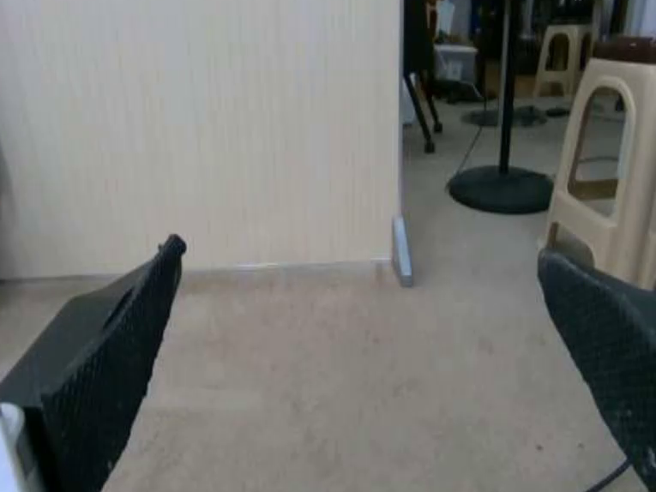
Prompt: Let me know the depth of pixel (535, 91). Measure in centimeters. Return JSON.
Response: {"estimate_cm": 334.4}

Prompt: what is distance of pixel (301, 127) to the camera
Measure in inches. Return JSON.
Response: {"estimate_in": 43.9}

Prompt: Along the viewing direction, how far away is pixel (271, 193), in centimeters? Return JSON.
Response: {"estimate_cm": 116.1}

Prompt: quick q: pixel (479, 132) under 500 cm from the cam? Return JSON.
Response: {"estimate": true}

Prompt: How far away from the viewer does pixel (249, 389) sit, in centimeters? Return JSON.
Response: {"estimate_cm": 81.3}

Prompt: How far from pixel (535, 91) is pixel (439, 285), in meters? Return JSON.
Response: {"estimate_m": 2.817}

